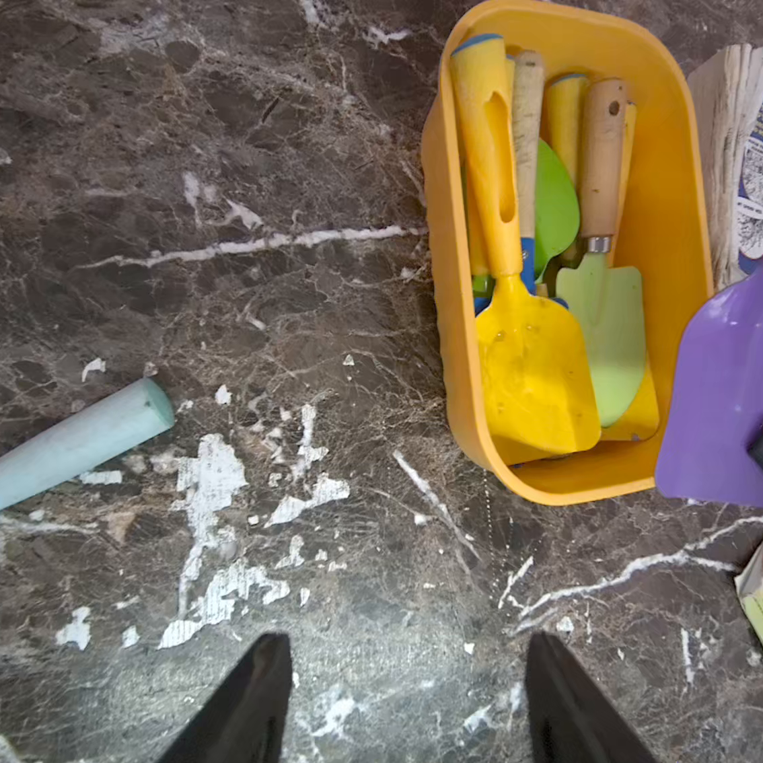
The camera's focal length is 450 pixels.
Looking at the image, are the gripper's fingertips to the left or to the right of the yellow shovel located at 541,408? Format: JSON Answer: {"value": "left"}
Relative to the yellow shovel located at 541,408, where is the yellow-orange box located at 581,40 along the camera's left/right, up/down and forward/back axes? Measure in cm. Round it. Use signs: + is right and down and forward. Format: JSON Answer: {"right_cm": 2, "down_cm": -19, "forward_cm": -1}
